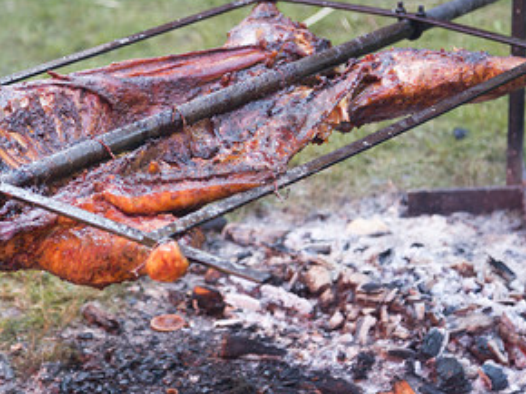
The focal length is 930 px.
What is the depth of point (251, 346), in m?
3.855
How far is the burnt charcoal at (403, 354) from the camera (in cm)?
380.9
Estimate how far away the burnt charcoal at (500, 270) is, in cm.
436.7
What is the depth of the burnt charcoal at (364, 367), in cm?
378.1
